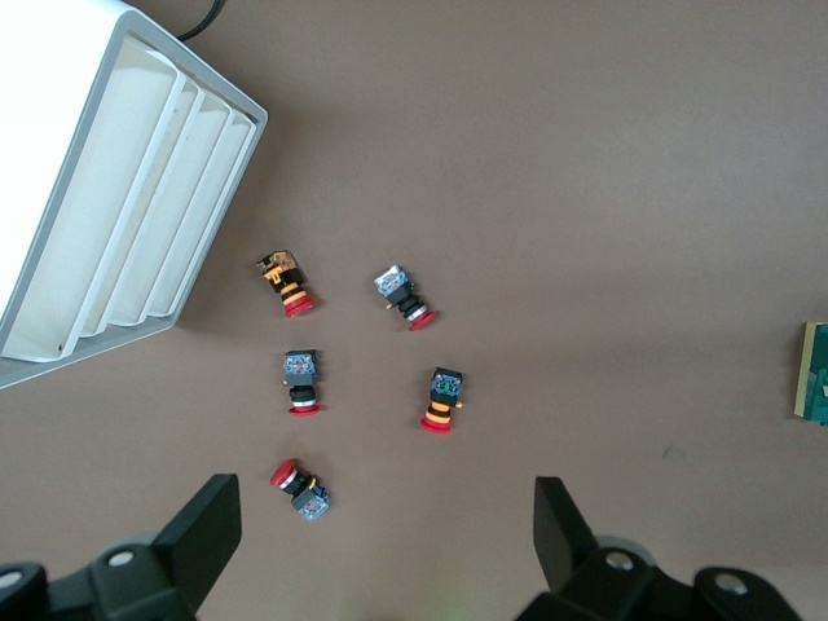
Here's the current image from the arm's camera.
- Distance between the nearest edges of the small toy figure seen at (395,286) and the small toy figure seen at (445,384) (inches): 2.2
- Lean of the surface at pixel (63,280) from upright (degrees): 4
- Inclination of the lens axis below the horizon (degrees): 82
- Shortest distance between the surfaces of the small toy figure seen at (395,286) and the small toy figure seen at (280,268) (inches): 3.1
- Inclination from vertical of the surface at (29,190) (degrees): 89
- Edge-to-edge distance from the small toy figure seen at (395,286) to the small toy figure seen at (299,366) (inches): 4.2
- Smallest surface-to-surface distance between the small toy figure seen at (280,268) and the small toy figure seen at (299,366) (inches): 1.7
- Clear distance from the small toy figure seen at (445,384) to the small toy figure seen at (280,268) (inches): 6.7
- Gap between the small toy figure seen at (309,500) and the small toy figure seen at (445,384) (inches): 6.3
